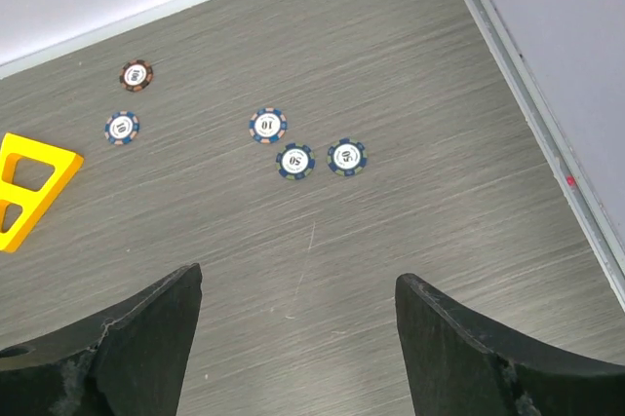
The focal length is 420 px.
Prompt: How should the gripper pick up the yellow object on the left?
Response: Pinch one of its bars, using the openings.

Prompt: The yellow triangle at column 26, row 188 sits on which side of the fingers, left or right?
Response: left

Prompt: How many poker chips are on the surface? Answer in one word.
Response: Five

Prompt: I need the approach-axis distance from the fingertips to the yellow triangle at column 26, row 188. No need to be exact. Write numbers in words.
Response: two hundred fifty-two millimetres

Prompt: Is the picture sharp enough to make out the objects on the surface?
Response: Yes, the scene is evenly lit and the objects are fairly clear.

